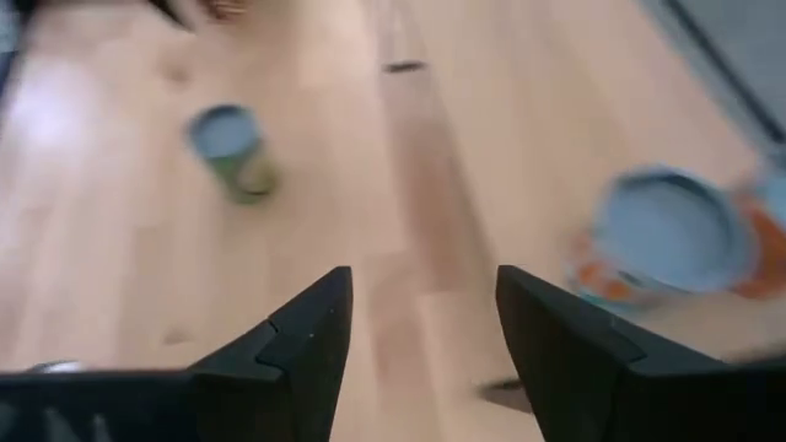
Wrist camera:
the orange can at pixel (x=669, y=233) offset left or right: 5 inches to the right
distance, fingertips to the green can at pixel (x=233, y=146): 12 inches
the orange can at pixel (x=669, y=233) distance along gripper axis: 3 inches
